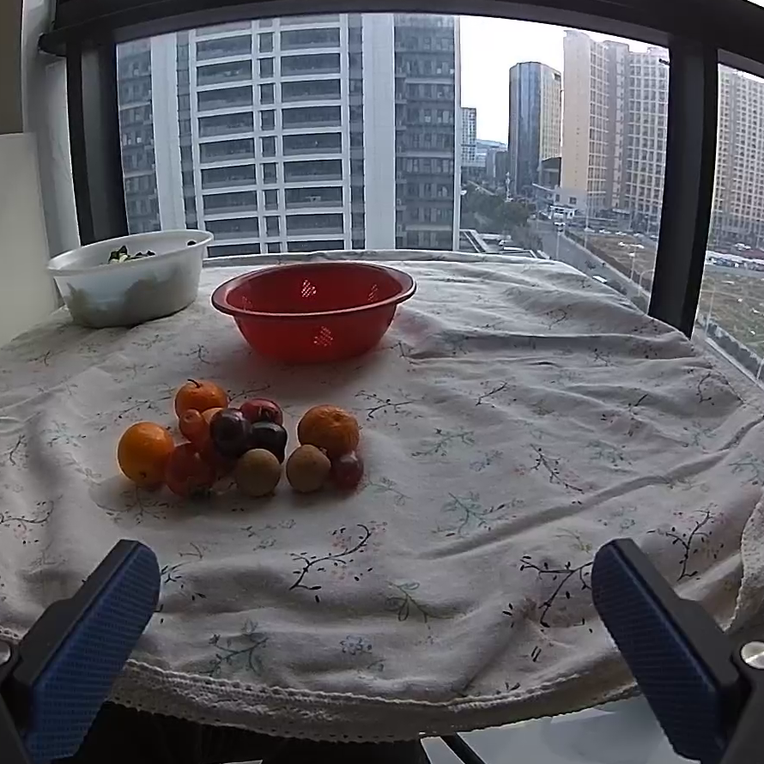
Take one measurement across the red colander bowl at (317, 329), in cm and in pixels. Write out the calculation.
Actual size ≈ 14.5 cm
Opposite edges: (233, 317), (396, 307)
Apparent size = √((396 - 233)² + (317 - 307)²) = 163 px
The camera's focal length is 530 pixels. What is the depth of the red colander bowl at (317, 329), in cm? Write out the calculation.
Depth = focal length · actual size / apparent size = 530 · 14.5 / 163 = 47.1 cm
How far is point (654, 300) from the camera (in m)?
1.066
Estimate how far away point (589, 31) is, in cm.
83.8
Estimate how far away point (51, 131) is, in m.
0.755
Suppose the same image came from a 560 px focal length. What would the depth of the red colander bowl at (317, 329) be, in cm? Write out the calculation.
Depth = focal length · actual size / apparent size = 560 · 14.5 / 163 = 49.8 cm
